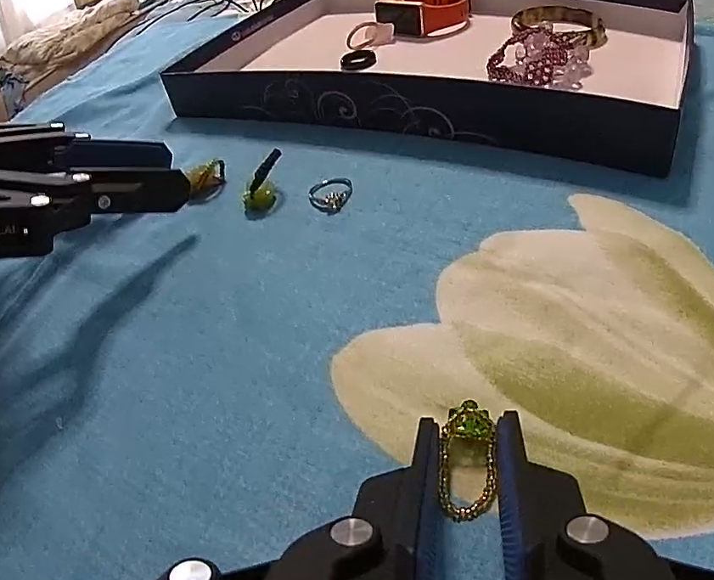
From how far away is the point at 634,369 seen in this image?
0.13 metres

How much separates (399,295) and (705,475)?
108 millimetres

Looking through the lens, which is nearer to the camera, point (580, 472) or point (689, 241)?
point (580, 472)

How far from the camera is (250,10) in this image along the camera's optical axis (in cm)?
86.9

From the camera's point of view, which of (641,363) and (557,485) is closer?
(557,485)

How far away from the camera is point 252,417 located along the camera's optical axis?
0.15 m

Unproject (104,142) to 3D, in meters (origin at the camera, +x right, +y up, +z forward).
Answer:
(-0.127, 0.071, 0.229)

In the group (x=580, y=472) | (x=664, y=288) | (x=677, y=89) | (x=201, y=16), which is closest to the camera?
(x=580, y=472)

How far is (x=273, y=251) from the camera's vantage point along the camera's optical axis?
0.20 m

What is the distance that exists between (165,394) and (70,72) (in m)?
2.29

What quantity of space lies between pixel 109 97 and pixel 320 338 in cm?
34.6

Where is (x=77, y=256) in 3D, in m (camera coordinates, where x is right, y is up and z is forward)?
(-0.144, 0.018, 0.238)

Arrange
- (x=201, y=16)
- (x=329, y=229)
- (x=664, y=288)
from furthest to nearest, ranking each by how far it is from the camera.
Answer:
(x=201, y=16)
(x=329, y=229)
(x=664, y=288)

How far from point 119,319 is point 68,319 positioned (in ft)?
0.11

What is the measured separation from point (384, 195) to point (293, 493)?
0.12 metres

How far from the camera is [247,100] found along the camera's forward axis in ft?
0.91

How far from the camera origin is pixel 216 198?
239 mm

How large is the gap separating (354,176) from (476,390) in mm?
120

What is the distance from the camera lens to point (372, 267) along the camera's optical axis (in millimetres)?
183

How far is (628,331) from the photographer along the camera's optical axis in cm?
13.8

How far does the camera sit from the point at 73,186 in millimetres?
173

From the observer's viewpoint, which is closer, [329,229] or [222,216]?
[329,229]

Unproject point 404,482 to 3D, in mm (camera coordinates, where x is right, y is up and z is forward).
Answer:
(8, -36, 94)
